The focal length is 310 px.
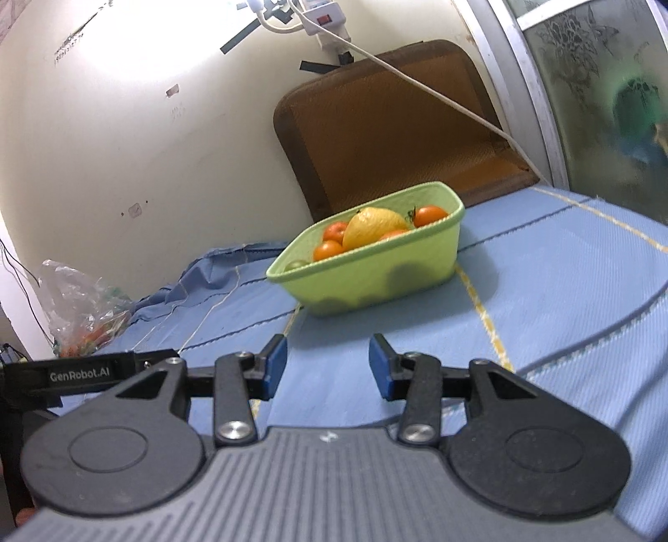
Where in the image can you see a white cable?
(458,107)

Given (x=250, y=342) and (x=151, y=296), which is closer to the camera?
(x=250, y=342)

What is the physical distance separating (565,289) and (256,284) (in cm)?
40.6

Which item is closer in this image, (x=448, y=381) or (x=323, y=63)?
(x=448, y=381)

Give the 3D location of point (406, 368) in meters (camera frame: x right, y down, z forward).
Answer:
(0.026, 0.033, 0.097)

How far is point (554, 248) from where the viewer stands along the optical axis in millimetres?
201

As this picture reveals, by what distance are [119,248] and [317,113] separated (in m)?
0.532

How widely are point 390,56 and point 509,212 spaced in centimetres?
33.7

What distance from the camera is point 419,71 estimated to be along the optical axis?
43.7 cm

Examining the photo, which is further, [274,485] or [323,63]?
[323,63]

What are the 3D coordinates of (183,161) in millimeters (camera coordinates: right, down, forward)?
(-280, -208, 537)

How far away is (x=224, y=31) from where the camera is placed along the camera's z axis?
0.437m

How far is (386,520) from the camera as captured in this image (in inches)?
1.35

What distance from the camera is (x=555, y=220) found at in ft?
0.771

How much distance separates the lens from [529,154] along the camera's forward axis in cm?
46.3

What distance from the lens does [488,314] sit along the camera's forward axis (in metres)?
0.180

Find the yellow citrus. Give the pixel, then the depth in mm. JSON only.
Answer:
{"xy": [371, 227], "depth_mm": 271}

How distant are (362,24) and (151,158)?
1.581ft

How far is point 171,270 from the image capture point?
62.6 cm
